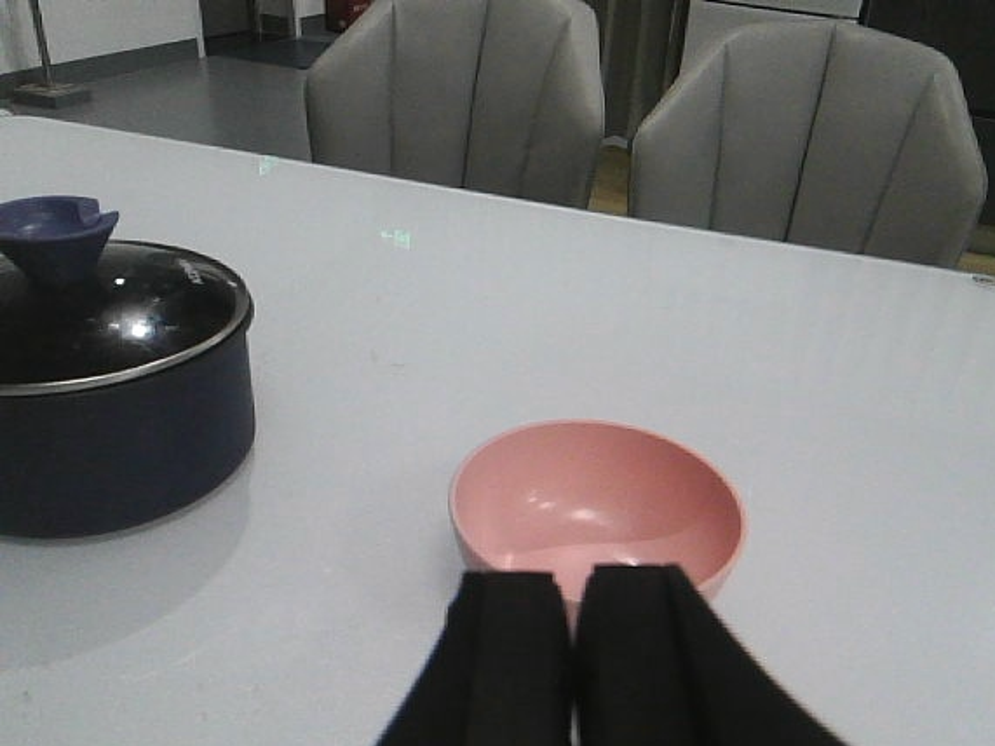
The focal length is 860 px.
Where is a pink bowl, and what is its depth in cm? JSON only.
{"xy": [563, 497], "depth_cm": 44.4}
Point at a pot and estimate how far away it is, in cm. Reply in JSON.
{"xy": [126, 379], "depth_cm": 38.7}
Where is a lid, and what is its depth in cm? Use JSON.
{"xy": [91, 314], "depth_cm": 41.8}
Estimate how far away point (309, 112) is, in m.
1.32
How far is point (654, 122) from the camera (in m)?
1.19
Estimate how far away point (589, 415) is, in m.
0.56
